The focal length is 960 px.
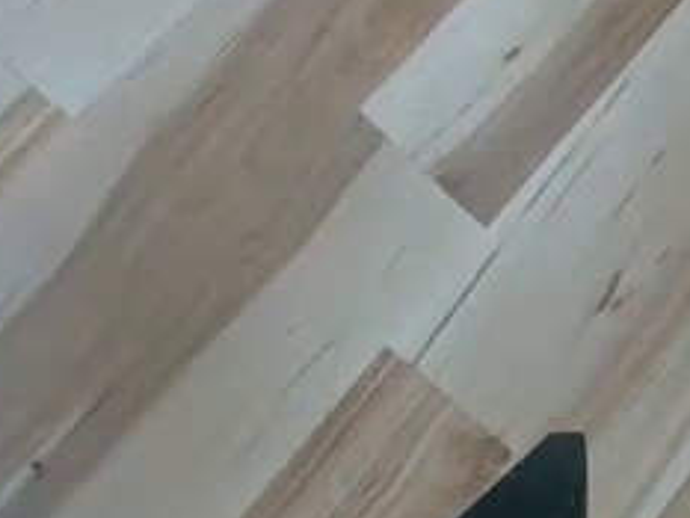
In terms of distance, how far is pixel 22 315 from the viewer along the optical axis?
23.7 centimetres

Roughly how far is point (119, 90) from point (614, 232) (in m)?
0.13

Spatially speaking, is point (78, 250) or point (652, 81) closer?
point (78, 250)

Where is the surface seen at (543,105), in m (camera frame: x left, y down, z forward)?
(-0.054, -0.042, 0.258)

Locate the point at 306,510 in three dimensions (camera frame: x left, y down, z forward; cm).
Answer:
(0.8, 6.1, 24.0)

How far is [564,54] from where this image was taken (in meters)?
0.26

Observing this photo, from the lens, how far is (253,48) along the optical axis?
0.25m

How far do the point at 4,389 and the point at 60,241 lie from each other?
0.04 meters

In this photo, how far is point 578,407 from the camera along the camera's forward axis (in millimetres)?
251

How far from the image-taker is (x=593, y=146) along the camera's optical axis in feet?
0.85

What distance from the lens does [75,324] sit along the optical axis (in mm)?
238

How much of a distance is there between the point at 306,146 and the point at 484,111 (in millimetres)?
47

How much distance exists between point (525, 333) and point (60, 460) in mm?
114

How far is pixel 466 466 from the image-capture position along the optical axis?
0.805 feet

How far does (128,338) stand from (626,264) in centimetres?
12.7

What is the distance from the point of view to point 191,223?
0.24 metres

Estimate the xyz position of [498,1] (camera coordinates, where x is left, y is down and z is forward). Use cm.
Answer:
(-4.2, -6.9, 25.9)

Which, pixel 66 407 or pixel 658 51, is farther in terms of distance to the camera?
pixel 658 51

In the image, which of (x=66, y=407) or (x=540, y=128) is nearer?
(x=66, y=407)

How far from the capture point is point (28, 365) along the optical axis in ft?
0.78
